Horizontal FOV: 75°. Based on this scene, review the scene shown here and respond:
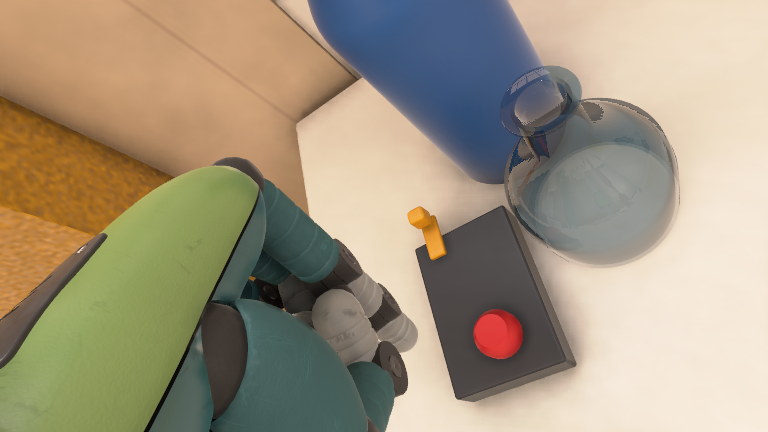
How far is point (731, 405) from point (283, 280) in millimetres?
265

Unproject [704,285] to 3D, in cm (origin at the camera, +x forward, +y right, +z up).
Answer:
(30.8, 19.7, -4.3)

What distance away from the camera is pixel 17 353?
0.08m

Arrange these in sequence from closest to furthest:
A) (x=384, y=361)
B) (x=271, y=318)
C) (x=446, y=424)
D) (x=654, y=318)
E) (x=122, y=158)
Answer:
1. (x=271, y=318)
2. (x=384, y=361)
3. (x=654, y=318)
4. (x=446, y=424)
5. (x=122, y=158)

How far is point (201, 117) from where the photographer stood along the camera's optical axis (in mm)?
578

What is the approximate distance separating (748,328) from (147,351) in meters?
0.33

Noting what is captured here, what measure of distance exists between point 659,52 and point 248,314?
0.39 meters

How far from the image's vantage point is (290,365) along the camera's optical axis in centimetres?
9.7

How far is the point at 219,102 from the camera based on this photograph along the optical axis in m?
0.56

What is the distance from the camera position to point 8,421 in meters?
0.07

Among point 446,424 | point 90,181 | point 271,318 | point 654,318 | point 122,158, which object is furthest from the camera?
point 122,158

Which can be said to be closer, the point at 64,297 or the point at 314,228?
the point at 64,297

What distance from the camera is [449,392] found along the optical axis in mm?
376

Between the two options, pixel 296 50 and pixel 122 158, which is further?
pixel 122 158

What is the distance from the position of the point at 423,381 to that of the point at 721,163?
0.26 metres

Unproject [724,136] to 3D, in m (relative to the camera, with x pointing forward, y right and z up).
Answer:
(0.332, 0.225, 0.053)

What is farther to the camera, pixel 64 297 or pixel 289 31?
pixel 289 31

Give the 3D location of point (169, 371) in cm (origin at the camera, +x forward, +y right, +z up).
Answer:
(8.0, -3.4, -2.5)

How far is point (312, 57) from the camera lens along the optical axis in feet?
1.77

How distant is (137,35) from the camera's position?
47.8 centimetres

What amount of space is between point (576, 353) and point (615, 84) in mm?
207

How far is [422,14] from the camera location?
259 mm
